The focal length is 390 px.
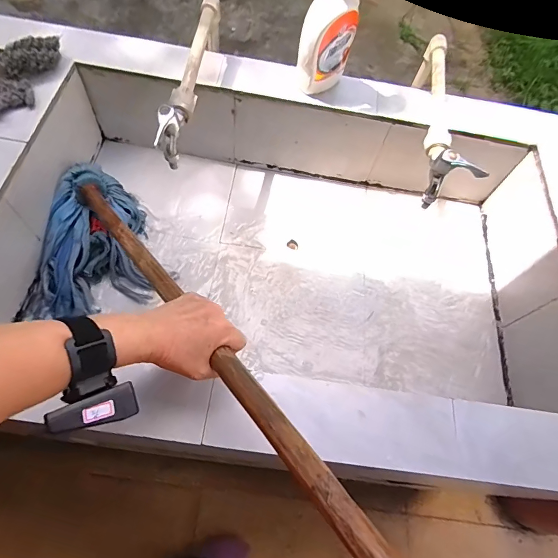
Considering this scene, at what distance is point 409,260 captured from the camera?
81.1cm

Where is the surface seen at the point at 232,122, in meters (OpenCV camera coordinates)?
(-0.092, -0.309, 0.760)

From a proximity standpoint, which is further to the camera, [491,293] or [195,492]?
[195,492]

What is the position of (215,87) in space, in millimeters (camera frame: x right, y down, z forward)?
(-114, -345, 698)

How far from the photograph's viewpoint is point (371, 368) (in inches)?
27.10

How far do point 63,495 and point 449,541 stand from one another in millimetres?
1069

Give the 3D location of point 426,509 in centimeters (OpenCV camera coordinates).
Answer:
(42.7, 66.5, 111.6)

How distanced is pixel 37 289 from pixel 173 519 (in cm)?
75.7

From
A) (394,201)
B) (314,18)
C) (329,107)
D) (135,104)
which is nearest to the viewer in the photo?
(314,18)

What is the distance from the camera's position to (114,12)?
2159mm

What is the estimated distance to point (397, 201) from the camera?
863 mm

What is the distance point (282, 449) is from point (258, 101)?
24.64 inches

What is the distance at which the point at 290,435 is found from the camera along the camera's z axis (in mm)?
311

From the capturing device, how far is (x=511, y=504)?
1096 millimetres

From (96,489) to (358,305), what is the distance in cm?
88.7

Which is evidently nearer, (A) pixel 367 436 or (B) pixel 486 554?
(A) pixel 367 436

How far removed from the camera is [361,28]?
2.307 meters

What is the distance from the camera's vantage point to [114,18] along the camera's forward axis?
2154mm

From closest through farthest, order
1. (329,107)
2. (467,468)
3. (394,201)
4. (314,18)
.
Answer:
1. (467,468)
2. (314,18)
3. (329,107)
4. (394,201)

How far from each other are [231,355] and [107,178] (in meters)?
0.534

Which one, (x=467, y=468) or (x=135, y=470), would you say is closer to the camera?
(x=467, y=468)

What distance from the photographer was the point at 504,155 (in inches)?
29.03

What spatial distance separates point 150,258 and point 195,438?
23.5cm
